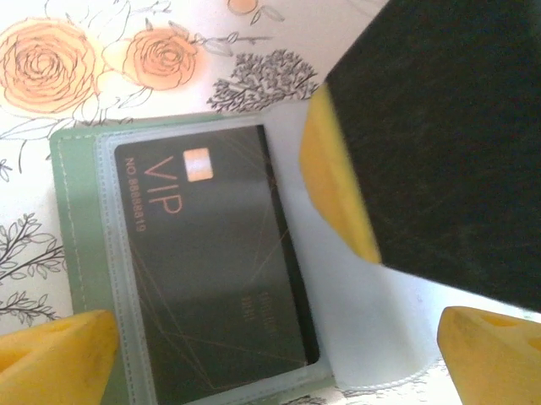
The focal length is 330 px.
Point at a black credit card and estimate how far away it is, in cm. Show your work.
Pixel: (228, 320)
Endpoints: (192, 135), (239, 386)
Span in the image = sqrt((239 - 192)^2 + (386 - 135)^2) = 255 px
Actual span ≈ 8.5 cm
Depth = focal length * actual span / span in the image = 330 * 8.5 / 255 = 11.0 cm
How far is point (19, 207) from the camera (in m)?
0.111
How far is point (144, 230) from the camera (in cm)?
10.8
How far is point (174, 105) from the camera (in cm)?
12.6
